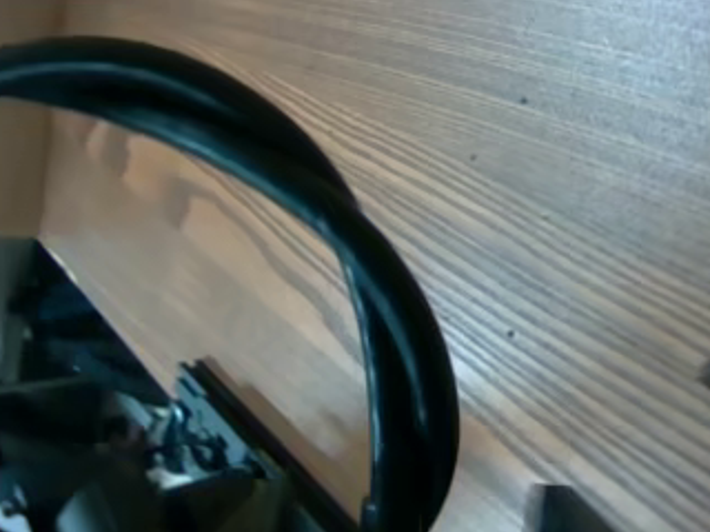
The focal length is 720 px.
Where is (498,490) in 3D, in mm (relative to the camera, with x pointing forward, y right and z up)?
(358, 72, -113)

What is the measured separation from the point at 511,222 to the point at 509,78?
0.070 metres

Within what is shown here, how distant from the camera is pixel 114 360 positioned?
2130mm

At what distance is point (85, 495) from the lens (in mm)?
397

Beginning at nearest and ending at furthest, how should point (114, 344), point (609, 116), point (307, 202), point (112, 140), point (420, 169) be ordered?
point (307, 202) < point (609, 116) < point (420, 169) < point (112, 140) < point (114, 344)

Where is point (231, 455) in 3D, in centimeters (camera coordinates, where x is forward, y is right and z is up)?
(50.2, -8.2, -12.9)

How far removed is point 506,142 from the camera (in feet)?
1.131

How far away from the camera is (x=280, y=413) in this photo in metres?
0.507

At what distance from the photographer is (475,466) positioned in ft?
1.209

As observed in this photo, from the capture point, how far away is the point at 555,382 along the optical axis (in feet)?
1.080

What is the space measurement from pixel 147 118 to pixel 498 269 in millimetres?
279

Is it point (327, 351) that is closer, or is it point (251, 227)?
point (327, 351)

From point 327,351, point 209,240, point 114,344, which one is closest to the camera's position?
point 327,351

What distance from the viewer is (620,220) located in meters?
0.300

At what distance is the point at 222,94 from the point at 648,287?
9.72 inches

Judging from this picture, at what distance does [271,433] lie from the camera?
0.516 metres

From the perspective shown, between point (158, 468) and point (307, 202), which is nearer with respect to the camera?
point (307, 202)

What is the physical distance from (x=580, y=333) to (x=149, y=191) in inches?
17.57

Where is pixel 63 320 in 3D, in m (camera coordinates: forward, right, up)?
(2.085, -0.807, -0.151)

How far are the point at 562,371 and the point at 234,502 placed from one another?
0.753 ft

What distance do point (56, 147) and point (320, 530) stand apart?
0.578 m

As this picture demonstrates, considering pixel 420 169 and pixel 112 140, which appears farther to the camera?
pixel 112 140

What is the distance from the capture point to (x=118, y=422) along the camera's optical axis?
8.396 ft
